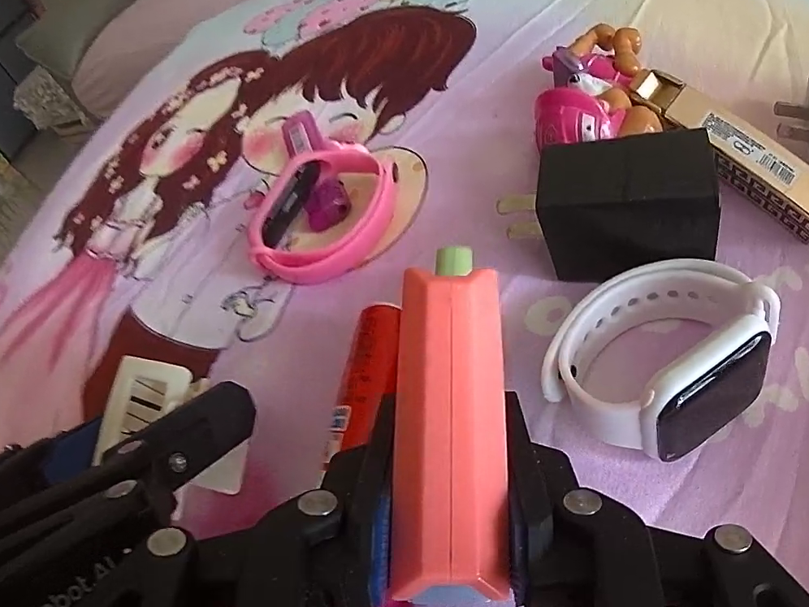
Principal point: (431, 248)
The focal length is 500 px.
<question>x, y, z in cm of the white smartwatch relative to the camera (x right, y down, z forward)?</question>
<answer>(5.9, 2.4, 9.8)</answer>
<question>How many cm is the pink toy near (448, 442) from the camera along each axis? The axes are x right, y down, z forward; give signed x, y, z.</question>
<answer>(0.1, 3.0, 8.6)</answer>
